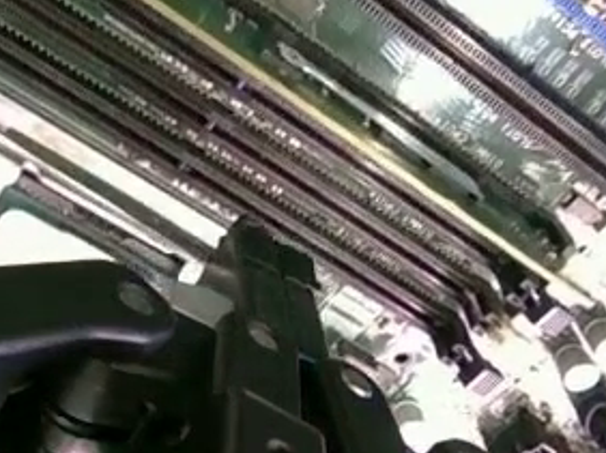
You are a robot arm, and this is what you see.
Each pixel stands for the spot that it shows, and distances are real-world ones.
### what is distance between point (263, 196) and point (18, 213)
51 mm

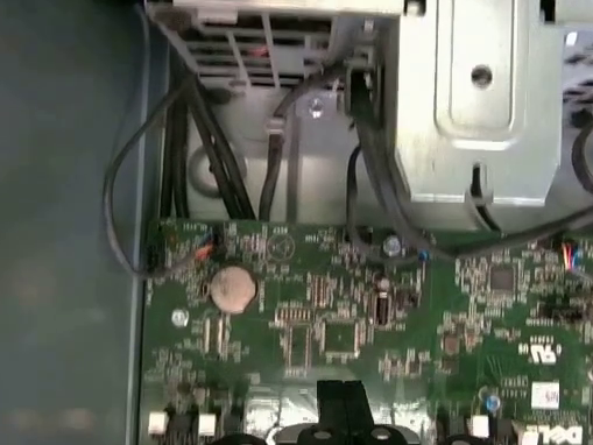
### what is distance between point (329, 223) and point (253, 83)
74 mm

